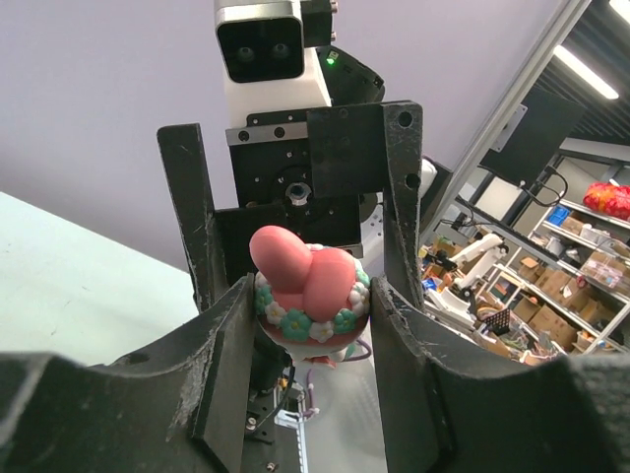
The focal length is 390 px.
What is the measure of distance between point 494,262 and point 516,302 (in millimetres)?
2808

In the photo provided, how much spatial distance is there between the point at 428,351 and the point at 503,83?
2.717 ft

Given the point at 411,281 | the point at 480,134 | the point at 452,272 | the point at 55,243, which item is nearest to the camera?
the point at 411,281

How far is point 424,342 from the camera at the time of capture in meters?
0.083

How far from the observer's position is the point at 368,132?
0.209 m

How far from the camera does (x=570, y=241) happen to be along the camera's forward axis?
390.5 centimetres

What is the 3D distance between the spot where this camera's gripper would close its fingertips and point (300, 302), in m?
0.021

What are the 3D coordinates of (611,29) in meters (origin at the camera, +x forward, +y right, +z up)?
(2.808, 2.157, 1.545)

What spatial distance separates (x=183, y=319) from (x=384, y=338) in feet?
1.806

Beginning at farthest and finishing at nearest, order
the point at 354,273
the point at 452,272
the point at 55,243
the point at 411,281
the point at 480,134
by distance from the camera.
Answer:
the point at 452,272, the point at 480,134, the point at 55,243, the point at 411,281, the point at 354,273

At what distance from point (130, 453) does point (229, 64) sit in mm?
187

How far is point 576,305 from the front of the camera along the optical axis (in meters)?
3.505

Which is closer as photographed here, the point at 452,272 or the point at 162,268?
the point at 162,268

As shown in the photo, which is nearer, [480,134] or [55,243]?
[55,243]

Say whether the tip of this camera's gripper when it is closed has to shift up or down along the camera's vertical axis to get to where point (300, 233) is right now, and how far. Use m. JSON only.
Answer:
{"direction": "up", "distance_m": 0.022}

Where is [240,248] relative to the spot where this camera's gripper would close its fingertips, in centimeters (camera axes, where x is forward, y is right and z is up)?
(7.7, -4.4, 1.2)

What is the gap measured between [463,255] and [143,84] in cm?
111.0

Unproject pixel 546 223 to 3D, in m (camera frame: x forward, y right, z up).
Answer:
(4.153, 2.487, 0.177)

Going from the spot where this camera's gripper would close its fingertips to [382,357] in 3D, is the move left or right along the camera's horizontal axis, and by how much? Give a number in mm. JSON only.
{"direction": "right", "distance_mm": 21}

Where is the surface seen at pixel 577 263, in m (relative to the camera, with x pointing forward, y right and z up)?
(3.741, 2.544, -0.236)

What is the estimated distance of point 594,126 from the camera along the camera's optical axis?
3947mm

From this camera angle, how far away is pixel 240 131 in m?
0.215

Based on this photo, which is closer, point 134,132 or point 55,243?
point 55,243

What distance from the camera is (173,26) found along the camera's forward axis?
2.156 feet

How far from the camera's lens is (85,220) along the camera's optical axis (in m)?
0.744

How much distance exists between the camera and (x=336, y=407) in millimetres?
614
